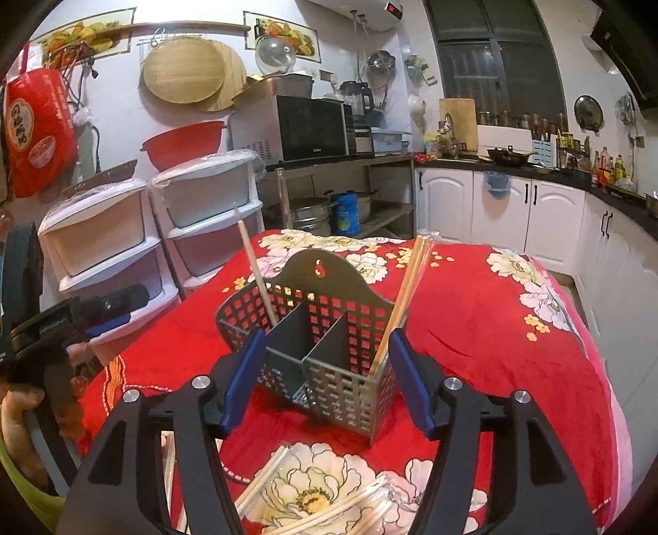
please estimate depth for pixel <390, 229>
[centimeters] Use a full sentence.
The estimated depth of pixel <390, 229> from the camera is 165.2 cm.
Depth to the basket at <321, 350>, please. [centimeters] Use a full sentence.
Along the camera's viewing axis, the basket at <321, 350> is 20.5 cm out.
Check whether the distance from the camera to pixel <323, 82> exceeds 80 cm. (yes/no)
yes
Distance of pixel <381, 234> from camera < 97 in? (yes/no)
yes
